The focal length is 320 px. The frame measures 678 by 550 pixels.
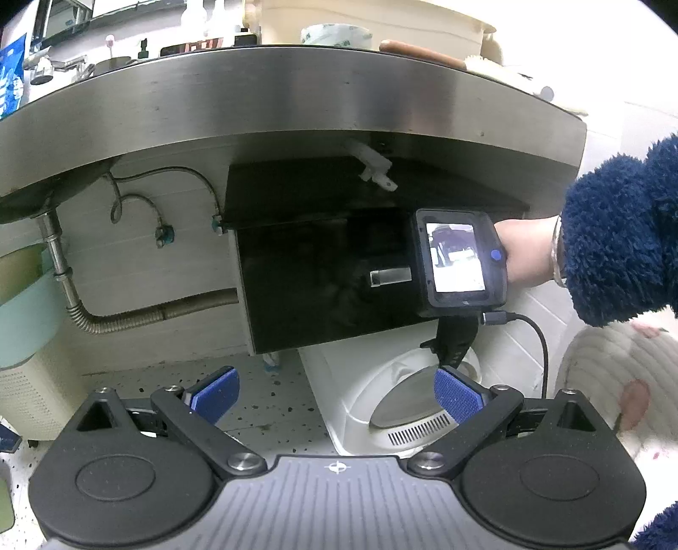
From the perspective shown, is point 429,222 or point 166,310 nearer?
point 429,222

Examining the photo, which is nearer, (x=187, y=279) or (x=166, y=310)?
(x=166, y=310)

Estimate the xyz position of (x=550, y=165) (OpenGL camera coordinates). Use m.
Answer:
(0.335, 0.207, -0.389)

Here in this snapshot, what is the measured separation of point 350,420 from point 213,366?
1.835ft

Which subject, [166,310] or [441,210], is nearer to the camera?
[441,210]

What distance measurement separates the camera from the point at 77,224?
1.897 feet

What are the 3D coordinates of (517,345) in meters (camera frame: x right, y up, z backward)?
(0.341, -0.095, -0.534)

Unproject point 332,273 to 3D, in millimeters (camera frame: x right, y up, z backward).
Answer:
(-9, 27, -393)

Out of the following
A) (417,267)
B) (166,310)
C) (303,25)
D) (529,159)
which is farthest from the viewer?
(166,310)

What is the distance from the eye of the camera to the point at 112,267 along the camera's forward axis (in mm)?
678

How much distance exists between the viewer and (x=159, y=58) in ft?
0.508

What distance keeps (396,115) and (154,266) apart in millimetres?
726

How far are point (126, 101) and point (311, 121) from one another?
0.151 metres

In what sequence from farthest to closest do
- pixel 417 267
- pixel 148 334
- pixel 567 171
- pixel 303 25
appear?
pixel 148 334
pixel 567 171
pixel 303 25
pixel 417 267

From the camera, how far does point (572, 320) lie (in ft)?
1.321

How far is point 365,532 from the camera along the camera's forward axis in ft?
0.131

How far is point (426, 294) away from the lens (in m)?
0.228

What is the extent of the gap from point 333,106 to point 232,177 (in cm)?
36.8

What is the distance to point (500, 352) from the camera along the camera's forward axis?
22.92 inches

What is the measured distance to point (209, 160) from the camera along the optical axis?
2.092 feet

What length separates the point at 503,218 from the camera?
438 mm

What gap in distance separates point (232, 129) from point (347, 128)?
3.69 inches

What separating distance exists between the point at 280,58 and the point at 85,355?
105.2 cm
